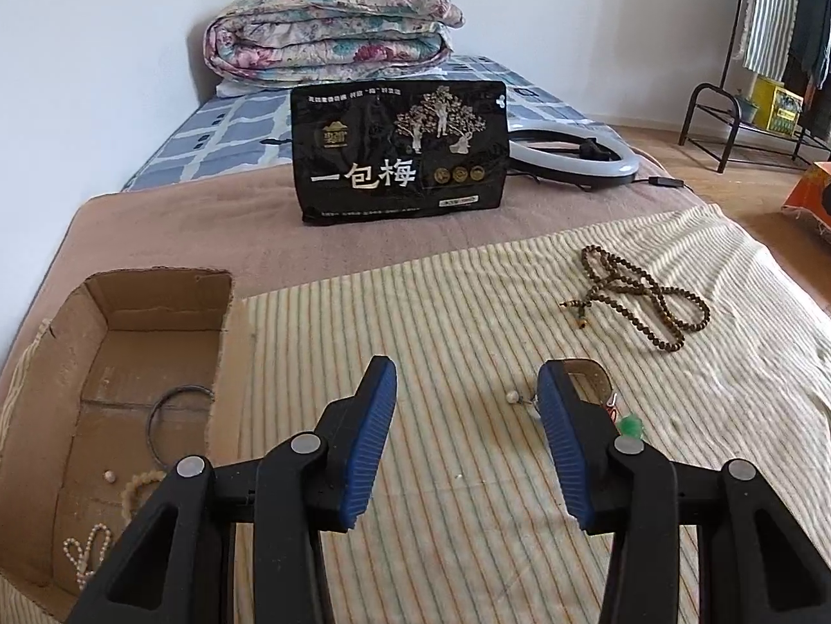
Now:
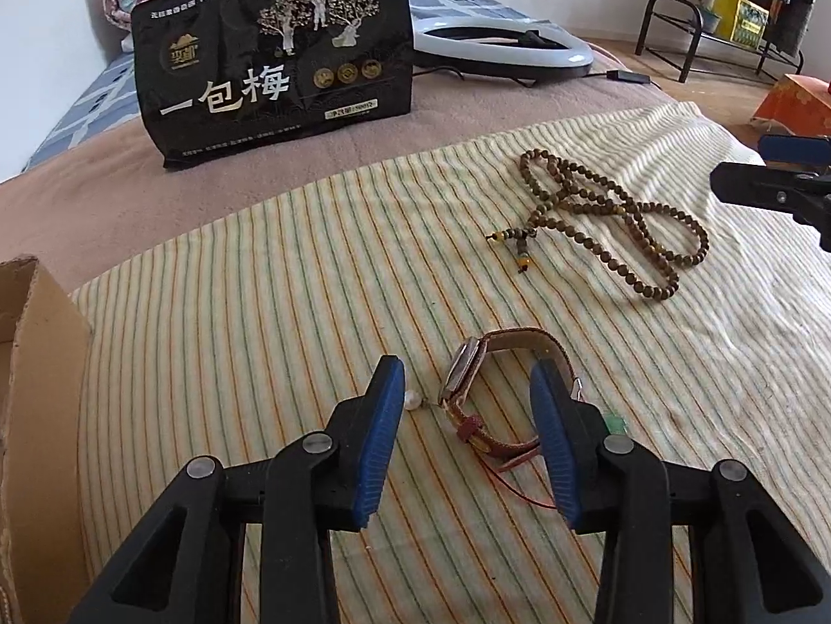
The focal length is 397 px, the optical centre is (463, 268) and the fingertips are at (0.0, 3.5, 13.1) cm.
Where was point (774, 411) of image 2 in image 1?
[749, 430]
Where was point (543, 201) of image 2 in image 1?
[596, 283]
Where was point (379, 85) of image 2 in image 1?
[481, 185]
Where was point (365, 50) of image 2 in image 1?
[473, 158]
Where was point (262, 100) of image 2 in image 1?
[393, 185]
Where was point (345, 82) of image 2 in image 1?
[457, 180]
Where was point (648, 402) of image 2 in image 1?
[658, 413]
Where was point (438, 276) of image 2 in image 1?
[528, 326]
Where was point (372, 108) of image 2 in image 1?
[473, 202]
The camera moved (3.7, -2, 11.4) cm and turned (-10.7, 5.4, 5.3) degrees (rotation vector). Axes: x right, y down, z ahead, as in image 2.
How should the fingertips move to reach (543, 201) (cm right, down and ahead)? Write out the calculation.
Same point in image 1: (596, 283)
Lens distortion: too large to triangulate
Estimated depth ≈ 26.0 cm
Right of the camera ≈ 5.4 cm
Down from the camera ≈ -4.5 cm
Offset = (right, down, depth) - fingertips = (5.4, -4.5, 26.0) - (0.0, 3.5, 13.1) = (5.4, -8.0, 12.9) cm
Is that point where the fingertips would close? no
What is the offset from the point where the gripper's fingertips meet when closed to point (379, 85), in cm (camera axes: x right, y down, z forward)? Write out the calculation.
Same point in image 1: (481, 185)
Lens distortion: too large to triangulate
Estimated depth ≈ 30.2 cm
Right of the camera ≈ -7.0 cm
Down from the camera ≈ -15.3 cm
Offset = (right, down, depth) - fingertips = (-7.0, -15.3, 30.2) - (0.0, 3.5, 13.1) = (-7.0, -18.8, 17.1) cm
Is that point where the fingertips would close? no
